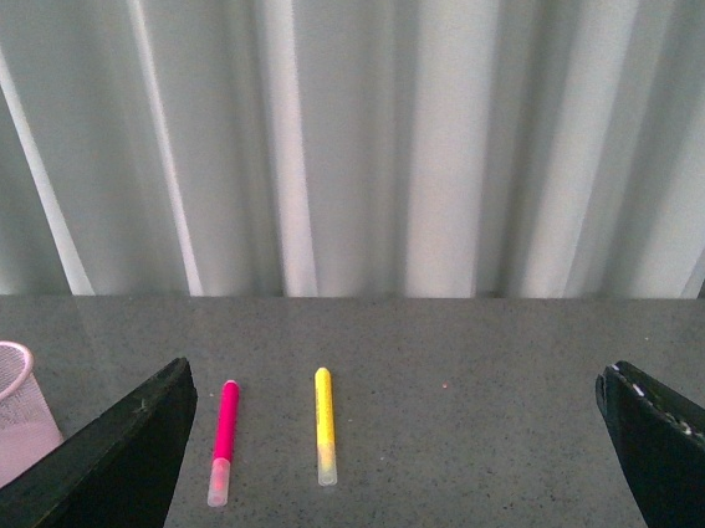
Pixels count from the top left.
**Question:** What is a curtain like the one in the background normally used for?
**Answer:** It is normally used to block light or give privacy.

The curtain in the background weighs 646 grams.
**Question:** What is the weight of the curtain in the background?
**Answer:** 646 grams

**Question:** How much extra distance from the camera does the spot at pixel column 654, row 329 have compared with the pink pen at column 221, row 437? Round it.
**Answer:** Roughly 6 inches

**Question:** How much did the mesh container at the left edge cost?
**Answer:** The photo doesn't show its price, so I can't tell.

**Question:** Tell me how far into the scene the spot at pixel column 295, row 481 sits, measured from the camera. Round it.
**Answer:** Roughly 16 inches

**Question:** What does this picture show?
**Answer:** Two markers, one pink and one yellow, lie on a dark grey surface between black gripper fingers, with part of a pale pink mesh container at the left and a light curtain behind.

